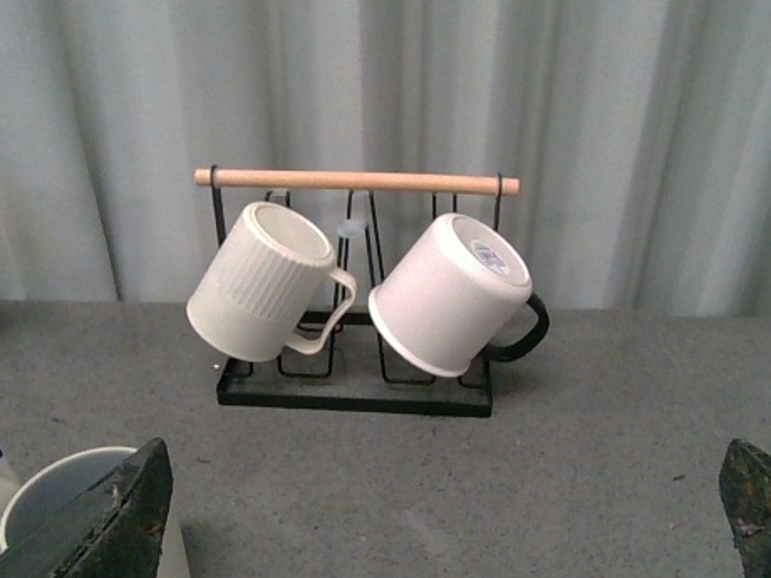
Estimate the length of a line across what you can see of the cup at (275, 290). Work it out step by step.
Physical span ≈ 11.6 cm
Endpoints: (234, 357), (316, 227)
Apparent span = sqrt((316 - 234)^2 + (357 - 227)^2) = 154 px
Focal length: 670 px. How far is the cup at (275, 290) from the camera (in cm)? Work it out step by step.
Depth = focal length * physical span / apparent span = 670 * 11.6 / 154 = 50.5 cm
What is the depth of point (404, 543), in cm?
43.1
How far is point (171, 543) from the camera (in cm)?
34.3
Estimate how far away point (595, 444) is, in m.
0.51
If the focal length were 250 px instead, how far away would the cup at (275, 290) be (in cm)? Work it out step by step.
Depth = focal length * physical span / apparent span = 250 * 11.6 / 154 = 18.8 cm
